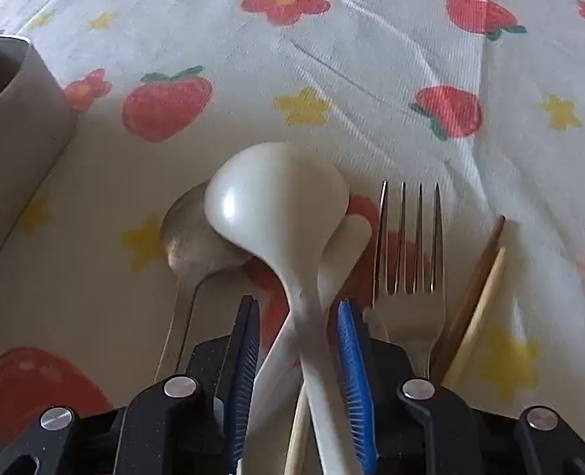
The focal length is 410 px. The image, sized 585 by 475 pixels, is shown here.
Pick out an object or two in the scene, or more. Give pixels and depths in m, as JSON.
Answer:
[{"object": "white spoon", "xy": [295, 240], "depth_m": 0.133}]

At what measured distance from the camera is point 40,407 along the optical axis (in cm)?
13.4

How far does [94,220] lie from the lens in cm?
16.9

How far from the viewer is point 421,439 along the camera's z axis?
2.72 inches

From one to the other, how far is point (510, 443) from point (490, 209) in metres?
0.109

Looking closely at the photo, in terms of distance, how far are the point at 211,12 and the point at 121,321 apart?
7.71 inches

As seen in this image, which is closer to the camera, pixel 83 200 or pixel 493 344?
pixel 493 344

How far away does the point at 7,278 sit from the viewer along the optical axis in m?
0.161

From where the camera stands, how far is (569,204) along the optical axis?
0.151 m

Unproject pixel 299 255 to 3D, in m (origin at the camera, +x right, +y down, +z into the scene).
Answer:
(0.002, 0.006, 0.132)

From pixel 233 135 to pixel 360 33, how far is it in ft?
0.319

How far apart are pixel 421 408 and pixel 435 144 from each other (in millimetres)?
129

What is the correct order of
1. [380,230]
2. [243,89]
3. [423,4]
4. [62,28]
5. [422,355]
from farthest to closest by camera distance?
1. [62,28]
2. [423,4]
3. [243,89]
4. [380,230]
5. [422,355]

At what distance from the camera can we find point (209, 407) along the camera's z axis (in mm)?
78

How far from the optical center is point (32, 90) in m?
0.155

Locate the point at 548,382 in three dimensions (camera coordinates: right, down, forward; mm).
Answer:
(93, 55, 122)

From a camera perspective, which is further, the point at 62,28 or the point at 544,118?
the point at 62,28

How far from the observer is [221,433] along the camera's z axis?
2.84 inches
